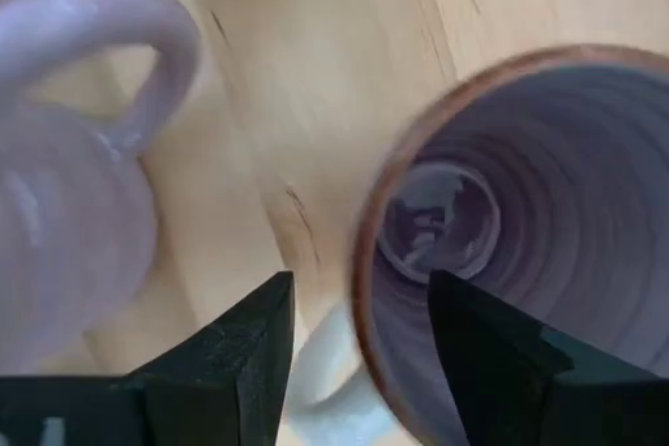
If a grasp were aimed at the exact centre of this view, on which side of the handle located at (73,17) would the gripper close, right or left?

right

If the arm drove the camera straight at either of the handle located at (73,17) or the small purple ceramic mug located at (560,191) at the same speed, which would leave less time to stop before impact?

the handle

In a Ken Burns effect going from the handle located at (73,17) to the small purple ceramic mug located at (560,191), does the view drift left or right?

right

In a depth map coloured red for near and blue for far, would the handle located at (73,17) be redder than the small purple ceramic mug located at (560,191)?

yes

